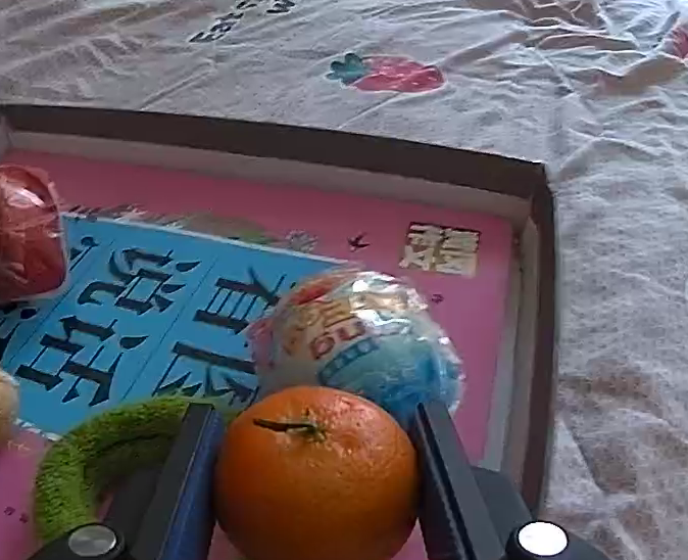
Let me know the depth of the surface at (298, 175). 29.4 centimetres
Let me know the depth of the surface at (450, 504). 9.0 centimetres
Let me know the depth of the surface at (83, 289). 23.9 centimetres
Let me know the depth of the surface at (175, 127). 30.1 centimetres
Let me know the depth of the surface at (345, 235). 26.9 centimetres
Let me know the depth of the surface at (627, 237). 27.4 centimetres
